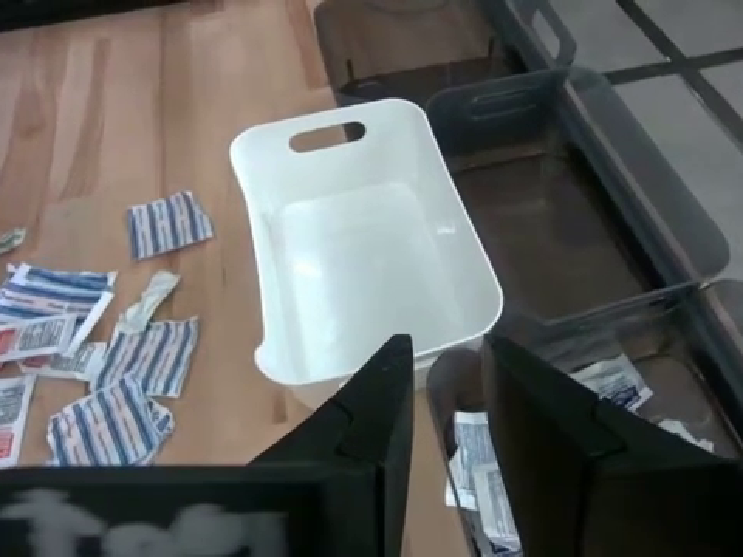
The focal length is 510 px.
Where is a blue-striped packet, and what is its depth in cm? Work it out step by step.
Position in the image: (171, 225)
Edges: (129, 235), (205, 213)
Size in pixels = sqrt((205 - 129)**2 + (235 - 213)**2) = 79 px
Actual size ~ 6.2 cm
Depth = focal length * actual size / size in pixels = 510 * 6.2 / 79 = 40.0 cm
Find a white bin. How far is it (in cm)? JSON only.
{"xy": [373, 265], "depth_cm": 38.7}
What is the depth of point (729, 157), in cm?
152.4
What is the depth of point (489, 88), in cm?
37.4
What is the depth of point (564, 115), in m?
0.405
